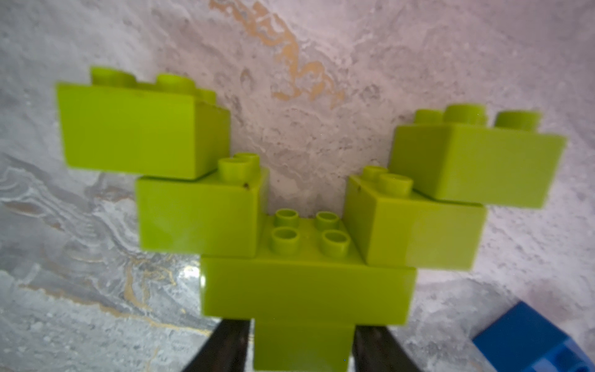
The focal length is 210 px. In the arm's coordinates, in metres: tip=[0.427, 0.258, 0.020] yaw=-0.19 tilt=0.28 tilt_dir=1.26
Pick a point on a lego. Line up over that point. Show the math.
Lego: at (305, 283)
Going straight down, the gripper lands at: (299, 301)
Offset right in the image ≈ 0.001 m
Offset up in the image ≈ 0.029 m
Image right, in the arm's axes = (cos(yaw), sin(yaw)) = (cos(-0.19), sin(-0.19)) = (0.982, -0.189)
Image up, in the arm's axes = (-sin(yaw), cos(yaw)) = (0.189, 0.982)
Move = offset right * image right + offset up * image up = 0.001 * (0.982, -0.189) + 0.029 * (0.189, 0.982) = (0.006, 0.028) m
Goal = tip + move = (0.427, 0.258) + (0.006, 0.028) = (0.433, 0.286) m
Distance to move = sqrt(0.006^2 + 0.028^2) = 0.029 m
Lined up to begin with (within 0.02 m)? 0.029 >= 0.02, so no
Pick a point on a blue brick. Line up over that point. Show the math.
Blue brick: at (540, 341)
Going straight down, the gripper lands at: (299, 301)
Offset right in the image ≈ 0.105 m
Offset up in the image ≈ -0.013 m
Image right, in the arm's axes = (cos(yaw), sin(yaw)) = (cos(-0.19), sin(-0.19)) = (0.982, -0.189)
Image up, in the arm's axes = (-sin(yaw), cos(yaw)) = (0.189, 0.982)
Move = offset right * image right + offset up * image up = 0.105 * (0.982, -0.189) + (-0.013) * (0.189, 0.982) = (0.101, -0.033) m
Goal = tip + move = (0.427, 0.258) + (0.101, -0.033) = (0.528, 0.225) m
Distance to move = sqrt(0.101^2 + (-0.033)^2) = 0.106 m
Lined up to begin with (within 0.02 m)? 0.106 >= 0.02, so no
